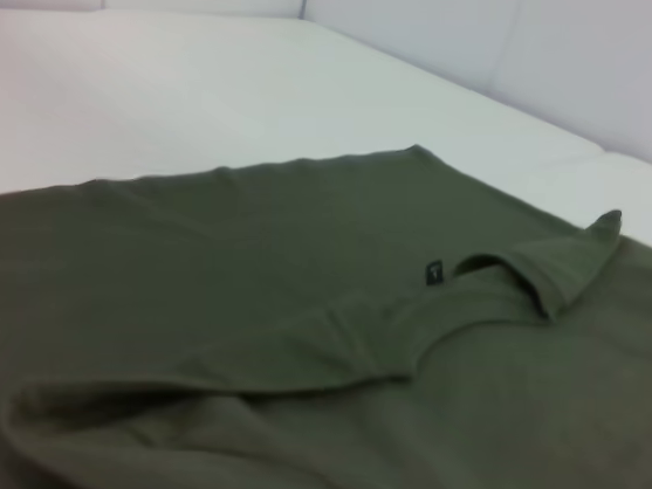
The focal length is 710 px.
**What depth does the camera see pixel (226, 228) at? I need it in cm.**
Approximately 48.8 cm.

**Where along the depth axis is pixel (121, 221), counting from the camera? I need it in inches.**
It's roughly 18.3 in from the lens.

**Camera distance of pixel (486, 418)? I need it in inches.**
About 14.1 in.

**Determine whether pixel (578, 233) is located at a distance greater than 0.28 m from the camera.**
yes

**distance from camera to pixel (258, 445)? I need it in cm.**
30.6 cm or so.

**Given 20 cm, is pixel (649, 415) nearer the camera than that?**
no

